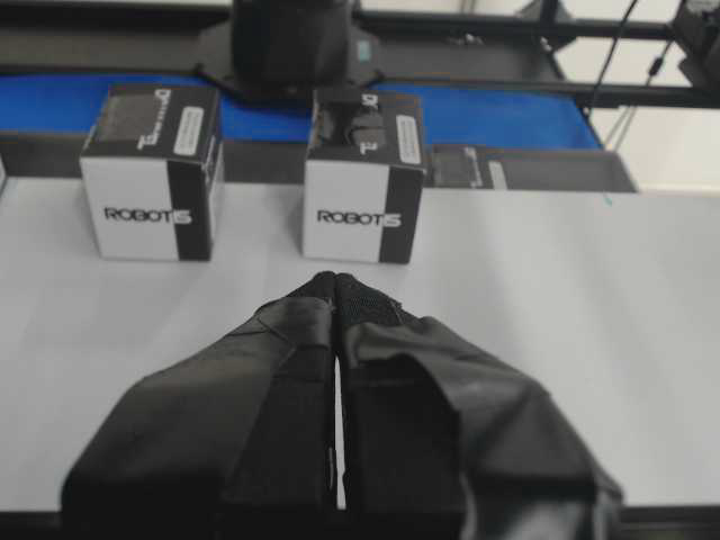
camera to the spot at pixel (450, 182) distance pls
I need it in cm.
46.5 centimetres.
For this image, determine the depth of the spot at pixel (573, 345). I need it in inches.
11.5 inches.
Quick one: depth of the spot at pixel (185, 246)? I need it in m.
0.312 metres.
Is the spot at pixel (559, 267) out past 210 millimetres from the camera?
Yes.
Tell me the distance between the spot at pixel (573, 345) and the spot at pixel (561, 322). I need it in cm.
1.4 centimetres.
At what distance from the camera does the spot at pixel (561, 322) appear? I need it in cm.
30.3 centimetres.
